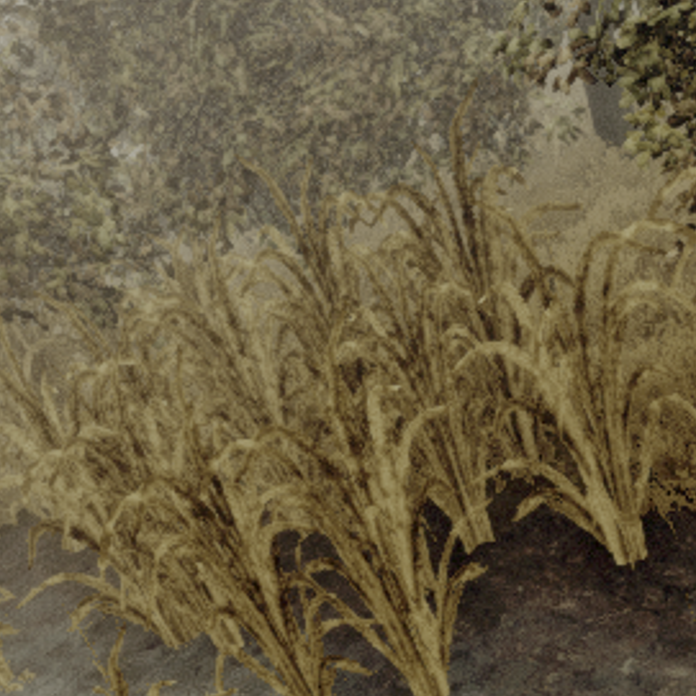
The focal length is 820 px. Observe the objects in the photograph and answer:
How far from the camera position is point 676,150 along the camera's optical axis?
3761mm

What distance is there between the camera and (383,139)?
30.5ft

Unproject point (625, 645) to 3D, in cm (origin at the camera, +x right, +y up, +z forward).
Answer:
(112, -123, 326)

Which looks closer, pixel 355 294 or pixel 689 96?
pixel 689 96

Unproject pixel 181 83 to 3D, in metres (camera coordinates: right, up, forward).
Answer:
(-1.59, 2.36, 8.13)

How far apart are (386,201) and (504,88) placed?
178 inches

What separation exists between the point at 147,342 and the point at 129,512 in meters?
1.05

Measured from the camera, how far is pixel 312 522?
4997 millimetres

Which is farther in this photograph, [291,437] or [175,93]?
[175,93]

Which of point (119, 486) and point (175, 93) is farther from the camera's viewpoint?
point (175, 93)

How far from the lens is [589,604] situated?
356 centimetres

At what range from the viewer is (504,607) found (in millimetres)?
3731

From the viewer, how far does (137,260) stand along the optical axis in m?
7.26

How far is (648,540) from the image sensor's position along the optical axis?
3.85 metres

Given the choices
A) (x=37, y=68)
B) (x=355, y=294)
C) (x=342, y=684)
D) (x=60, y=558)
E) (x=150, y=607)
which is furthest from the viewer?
(x=37, y=68)

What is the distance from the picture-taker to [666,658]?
313 centimetres

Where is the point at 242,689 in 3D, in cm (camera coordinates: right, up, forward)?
(-52, -169, 379)

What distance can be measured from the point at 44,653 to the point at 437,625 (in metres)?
2.84

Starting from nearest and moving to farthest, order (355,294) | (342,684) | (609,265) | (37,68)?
(609,265)
(342,684)
(355,294)
(37,68)

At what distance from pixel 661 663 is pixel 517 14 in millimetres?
3025

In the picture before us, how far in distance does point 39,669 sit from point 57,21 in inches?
234

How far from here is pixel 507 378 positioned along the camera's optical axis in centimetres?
458

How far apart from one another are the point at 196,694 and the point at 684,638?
90.2 inches
